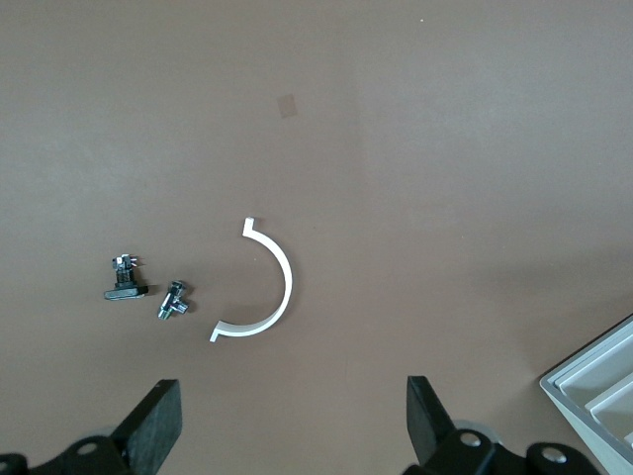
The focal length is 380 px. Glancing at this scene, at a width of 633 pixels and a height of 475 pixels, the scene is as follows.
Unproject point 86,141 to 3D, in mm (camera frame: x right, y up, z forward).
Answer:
(-334, 145, 545)

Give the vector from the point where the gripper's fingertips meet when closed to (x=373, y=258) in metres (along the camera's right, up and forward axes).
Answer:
(0.089, 0.037, 0.401)

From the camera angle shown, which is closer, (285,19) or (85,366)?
(285,19)

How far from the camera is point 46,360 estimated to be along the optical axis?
1.959 ft

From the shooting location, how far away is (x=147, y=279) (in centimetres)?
57.5

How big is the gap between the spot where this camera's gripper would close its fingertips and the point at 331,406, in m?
0.48

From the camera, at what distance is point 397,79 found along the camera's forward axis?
1.728 ft

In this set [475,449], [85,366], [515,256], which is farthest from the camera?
[85,366]

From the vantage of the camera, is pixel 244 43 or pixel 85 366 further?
pixel 85 366

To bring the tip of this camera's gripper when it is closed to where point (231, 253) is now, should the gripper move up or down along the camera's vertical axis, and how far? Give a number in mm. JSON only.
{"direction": "up", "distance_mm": 44}

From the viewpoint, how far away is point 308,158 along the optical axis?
0.55 metres

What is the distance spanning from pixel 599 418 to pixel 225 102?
0.65 meters

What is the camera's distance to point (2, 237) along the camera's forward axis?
0.57 metres

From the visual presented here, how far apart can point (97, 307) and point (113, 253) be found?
3.51 inches

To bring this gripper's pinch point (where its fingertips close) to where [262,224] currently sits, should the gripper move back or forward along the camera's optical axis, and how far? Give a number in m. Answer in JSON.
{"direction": "forward", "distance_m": 0.396}

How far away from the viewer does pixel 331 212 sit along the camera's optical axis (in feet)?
1.82

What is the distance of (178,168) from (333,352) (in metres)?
0.36

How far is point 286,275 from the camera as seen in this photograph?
556mm

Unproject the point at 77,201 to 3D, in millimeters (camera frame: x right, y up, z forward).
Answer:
(-355, 59, 559)

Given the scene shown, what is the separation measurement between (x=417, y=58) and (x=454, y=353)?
0.43 m

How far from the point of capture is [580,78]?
20.55 inches

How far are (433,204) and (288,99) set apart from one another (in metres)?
0.25

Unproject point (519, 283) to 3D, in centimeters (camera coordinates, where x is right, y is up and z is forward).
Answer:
(29.8, -6.2, 56.7)

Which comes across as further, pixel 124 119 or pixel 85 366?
pixel 85 366

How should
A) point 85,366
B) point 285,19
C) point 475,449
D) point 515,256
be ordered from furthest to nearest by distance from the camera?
point 85,366 → point 515,256 → point 285,19 → point 475,449

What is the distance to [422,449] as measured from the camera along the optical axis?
0.415ft
